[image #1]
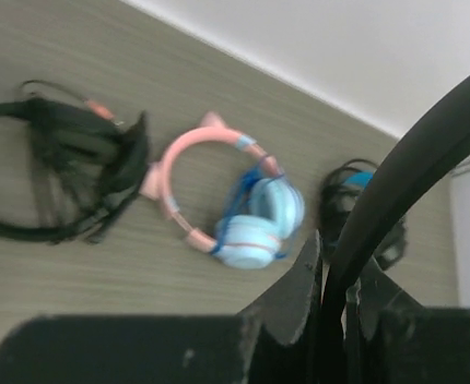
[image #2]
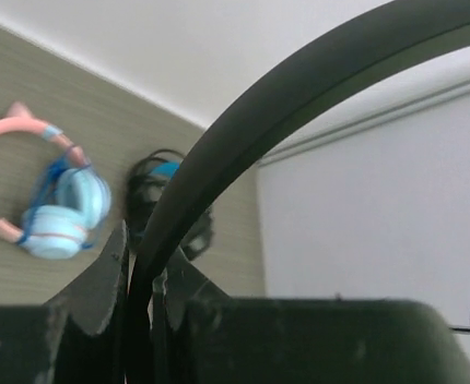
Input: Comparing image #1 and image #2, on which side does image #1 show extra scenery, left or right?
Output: Left.
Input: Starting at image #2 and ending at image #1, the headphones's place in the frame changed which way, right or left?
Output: Right.
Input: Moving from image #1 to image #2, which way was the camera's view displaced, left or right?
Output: Right.
